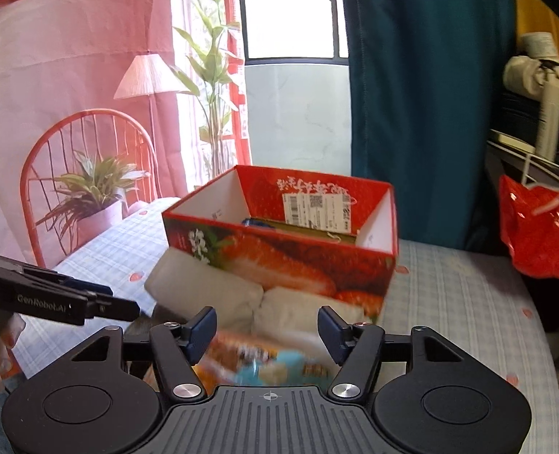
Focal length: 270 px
The camera depth at the teal curtain at pixel (424, 122) is 421 millimetres.
The distance from the camera to the potted plant at pixel (95, 198) comes out to 548 millimetres.
The range from the camera to the red strawberry-print box at pixel (280, 255) is 306 millimetres.
Between point (62, 188) and point (287, 20), the greater distance from the camera belongs to point (287, 20).
Point (337, 177) has a depth from the camera of 469 millimetres.
